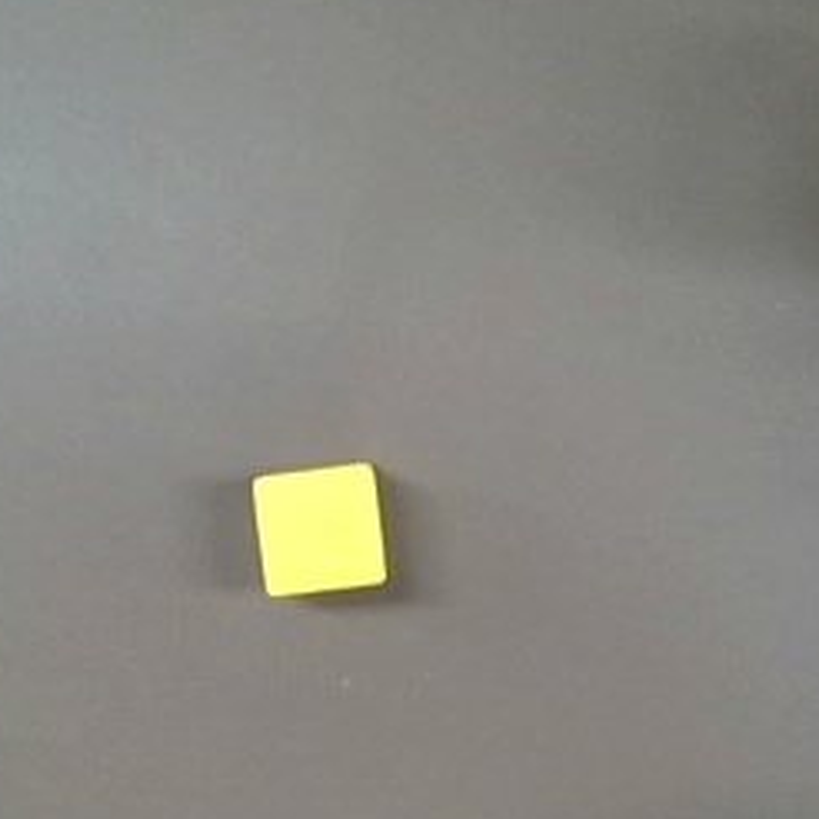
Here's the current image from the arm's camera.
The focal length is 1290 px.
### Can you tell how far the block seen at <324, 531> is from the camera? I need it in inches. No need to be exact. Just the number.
21

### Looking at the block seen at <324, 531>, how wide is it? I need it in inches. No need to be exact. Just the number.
2

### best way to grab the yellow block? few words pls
Align jaws with two opposite sides

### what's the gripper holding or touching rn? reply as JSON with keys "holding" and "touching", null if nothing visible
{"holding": null, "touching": null}

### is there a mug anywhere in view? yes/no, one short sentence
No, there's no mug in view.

